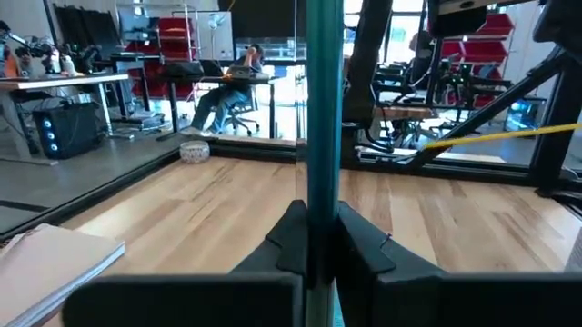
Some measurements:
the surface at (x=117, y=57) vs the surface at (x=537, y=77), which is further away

The surface at (x=117, y=57).

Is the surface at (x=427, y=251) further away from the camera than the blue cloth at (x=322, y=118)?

Yes.

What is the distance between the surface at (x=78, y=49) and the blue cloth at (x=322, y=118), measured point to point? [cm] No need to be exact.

Around 422 centimetres.

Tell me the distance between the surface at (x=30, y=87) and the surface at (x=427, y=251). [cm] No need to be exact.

Around 355 centimetres.

